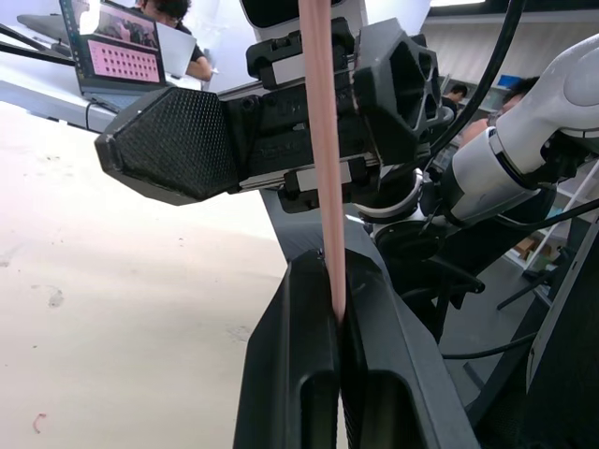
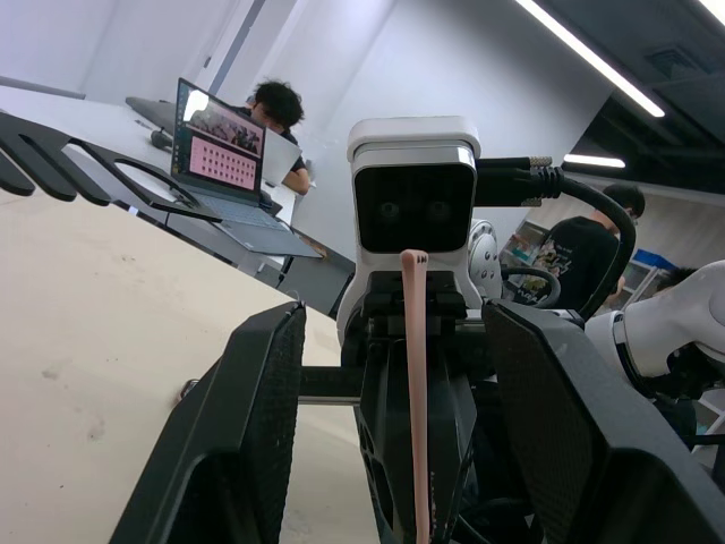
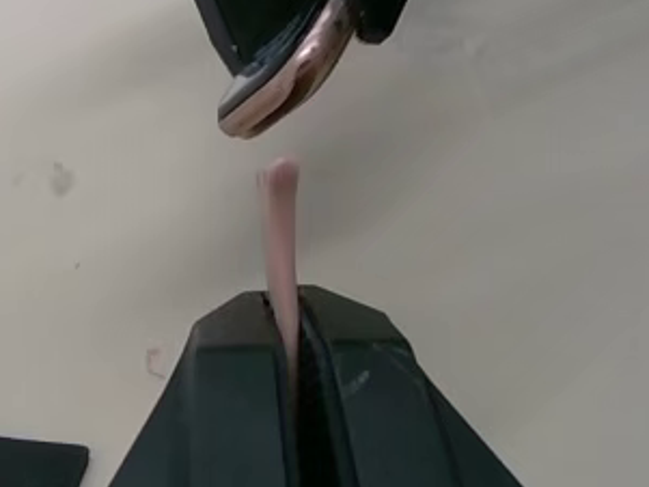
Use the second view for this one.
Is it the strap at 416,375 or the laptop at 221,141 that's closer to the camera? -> the strap
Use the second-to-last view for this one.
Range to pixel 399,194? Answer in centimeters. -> 15.5 centimeters
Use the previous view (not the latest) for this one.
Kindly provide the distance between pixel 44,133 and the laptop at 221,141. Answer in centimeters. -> 97.0 centimeters
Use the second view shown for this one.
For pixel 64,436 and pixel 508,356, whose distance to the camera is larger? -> pixel 64,436
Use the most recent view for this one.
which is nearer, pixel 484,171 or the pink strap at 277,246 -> the pink strap at 277,246
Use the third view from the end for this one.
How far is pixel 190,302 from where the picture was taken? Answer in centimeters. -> 31.4 centimeters
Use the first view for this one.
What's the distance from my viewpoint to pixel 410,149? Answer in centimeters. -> 10.8 centimeters
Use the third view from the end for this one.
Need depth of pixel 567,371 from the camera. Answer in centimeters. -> 21.8 centimeters
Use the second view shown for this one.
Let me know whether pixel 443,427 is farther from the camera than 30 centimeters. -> no
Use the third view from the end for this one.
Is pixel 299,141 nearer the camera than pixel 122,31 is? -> yes
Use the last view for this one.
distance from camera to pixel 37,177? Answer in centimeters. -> 29.4 centimeters
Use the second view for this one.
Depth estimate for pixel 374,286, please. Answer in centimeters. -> 16.9 centimeters
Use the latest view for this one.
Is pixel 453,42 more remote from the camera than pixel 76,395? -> yes
